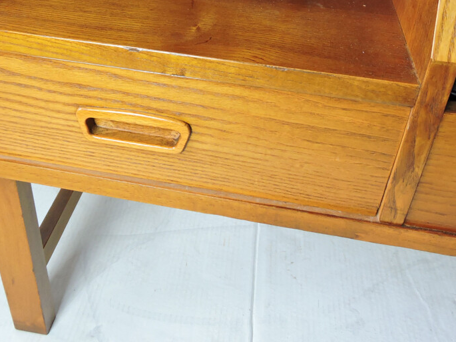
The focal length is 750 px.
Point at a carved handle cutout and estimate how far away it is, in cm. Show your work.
Location: (134, 130)
Opposite edges: (79, 120), (188, 138)
Apparent size = sqrt((188 - 79)^2 + (138 - 120)^2) = 110 px
Real size ≈ 10.1 cm
Depth = focal length * real size / apparent size = 750 * 10.1 / 110 = 68.9 cm
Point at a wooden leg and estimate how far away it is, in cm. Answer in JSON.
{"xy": [18, 250], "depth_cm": 86.2}
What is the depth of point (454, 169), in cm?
64.2
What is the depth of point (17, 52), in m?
0.662
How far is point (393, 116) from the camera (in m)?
0.630
